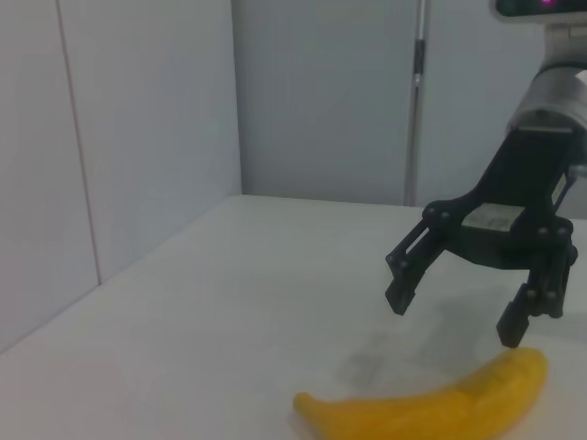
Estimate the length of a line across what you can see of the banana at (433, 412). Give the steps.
Actual size ≈ 15.3 cm
Endpoints: (319, 436), (540, 391)
Apparent size = √((540 − 319)² + (436 − 391)²) = 226 px
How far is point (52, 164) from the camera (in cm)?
56.6
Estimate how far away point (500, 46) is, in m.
0.778
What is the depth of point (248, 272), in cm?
67.2
